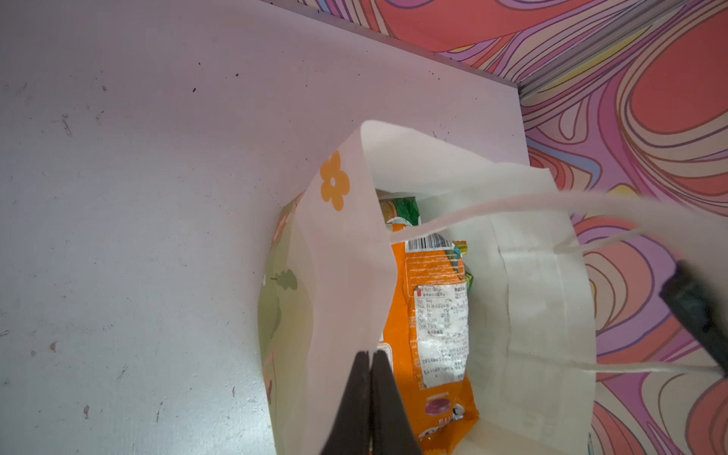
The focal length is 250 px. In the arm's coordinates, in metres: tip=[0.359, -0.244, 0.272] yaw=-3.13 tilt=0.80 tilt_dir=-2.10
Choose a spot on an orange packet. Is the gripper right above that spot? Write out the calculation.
Orange packet: at (441, 410)
Spot straight below the gripper: (266, 305)
Error right in the image ≈ 0.079 m
Error up in the image ≈ -0.046 m
Image right, in the arm's axes = (cos(yaw), sin(yaw)) = (cos(-3.13), sin(-3.13)) = (-1.000, -0.012)
Image up, in the arm's axes = (-sin(yaw), cos(yaw)) = (0.012, -1.000)
Move = error right · image right + error up · image up = 0.079 · (-1.000, -0.012) + (-0.046) · (0.012, -1.000) = (-0.080, 0.045) m
Target = tip + move = (0.359, -0.244) + (-0.080, 0.045) = (0.279, -0.199) m
Length of the move = √((-0.080)² + 0.045²) = 0.092 m
Lined up (within 0.02 m)? 0.092 ≥ 0.02, so no
